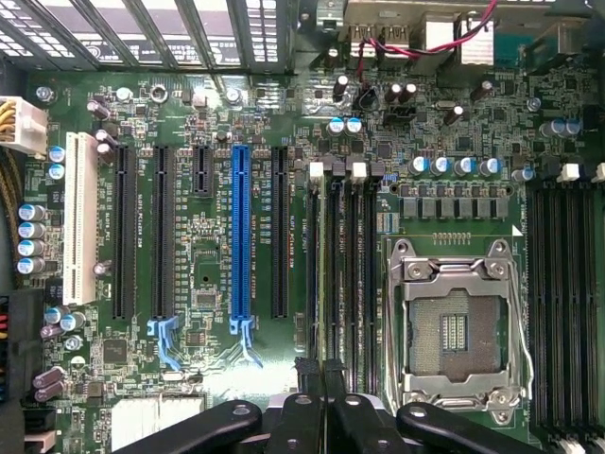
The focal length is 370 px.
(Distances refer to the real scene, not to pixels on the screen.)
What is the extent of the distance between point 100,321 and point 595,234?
0.284 metres

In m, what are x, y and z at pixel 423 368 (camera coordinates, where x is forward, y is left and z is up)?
(0.203, -0.067, -0.075)

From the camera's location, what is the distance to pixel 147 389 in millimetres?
198

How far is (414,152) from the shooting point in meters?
0.210

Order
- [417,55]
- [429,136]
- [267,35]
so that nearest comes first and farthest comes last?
[267,35], [417,55], [429,136]

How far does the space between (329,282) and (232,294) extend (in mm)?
52

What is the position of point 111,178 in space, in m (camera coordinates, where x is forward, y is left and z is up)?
(0.200, 0.103, 0.029)

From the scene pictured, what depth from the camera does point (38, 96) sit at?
0.198 meters

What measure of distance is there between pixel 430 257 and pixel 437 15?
0.407ft

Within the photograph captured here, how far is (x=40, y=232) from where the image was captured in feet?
0.636

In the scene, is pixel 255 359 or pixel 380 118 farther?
pixel 380 118

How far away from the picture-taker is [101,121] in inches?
7.90

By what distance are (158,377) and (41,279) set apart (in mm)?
81

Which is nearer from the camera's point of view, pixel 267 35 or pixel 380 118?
pixel 267 35

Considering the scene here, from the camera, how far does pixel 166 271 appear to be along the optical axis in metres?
0.198

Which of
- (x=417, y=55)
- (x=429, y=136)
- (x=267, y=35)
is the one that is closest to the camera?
(x=267, y=35)

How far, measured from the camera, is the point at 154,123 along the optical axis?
0.666 feet

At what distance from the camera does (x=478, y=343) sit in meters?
0.206

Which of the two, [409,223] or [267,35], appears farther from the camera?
[409,223]

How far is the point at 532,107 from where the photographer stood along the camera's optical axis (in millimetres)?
215

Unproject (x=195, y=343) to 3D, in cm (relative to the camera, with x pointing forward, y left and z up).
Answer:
(20.0, 5.7, -6.1)

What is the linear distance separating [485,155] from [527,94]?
0.149 ft

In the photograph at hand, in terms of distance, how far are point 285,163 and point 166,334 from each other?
0.109 m
